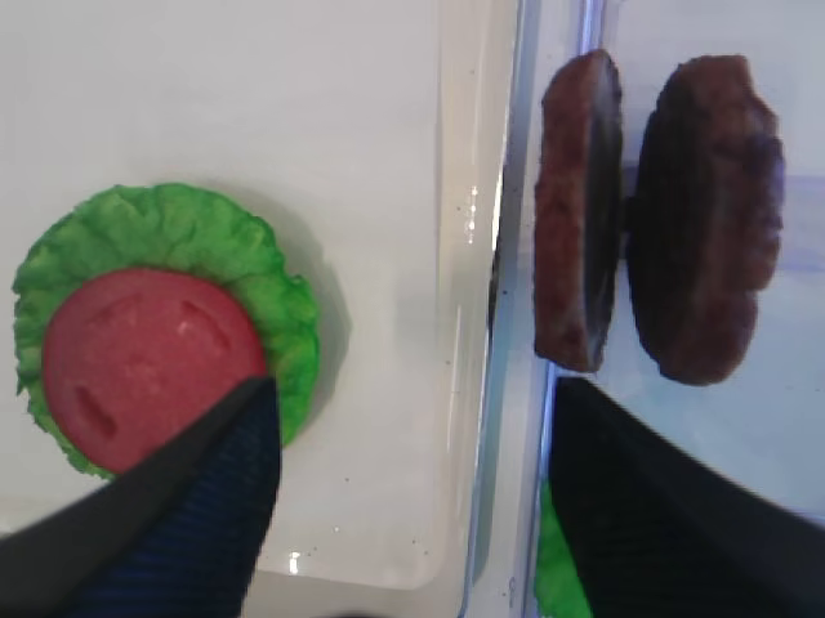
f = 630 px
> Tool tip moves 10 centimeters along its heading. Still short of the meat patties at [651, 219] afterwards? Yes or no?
No.
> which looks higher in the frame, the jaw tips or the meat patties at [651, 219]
The meat patties at [651, 219].
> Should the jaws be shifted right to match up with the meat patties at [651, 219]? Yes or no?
Yes.
